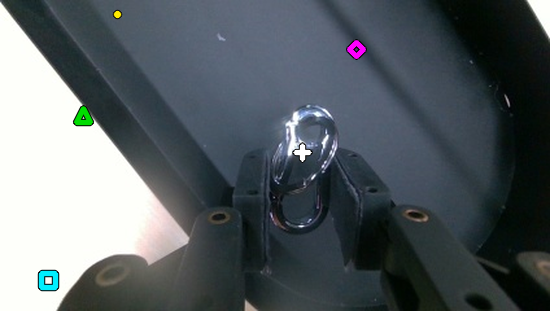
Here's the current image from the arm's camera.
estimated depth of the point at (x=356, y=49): 13.4 centimeters.
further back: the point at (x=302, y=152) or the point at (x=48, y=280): The point at (x=48, y=280).
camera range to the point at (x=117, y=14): 13.2 centimeters.
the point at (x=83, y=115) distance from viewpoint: 13.6 centimeters.
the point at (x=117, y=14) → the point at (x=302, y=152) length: 11.0 centimeters.
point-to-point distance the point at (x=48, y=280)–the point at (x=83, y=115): 8.6 centimeters.
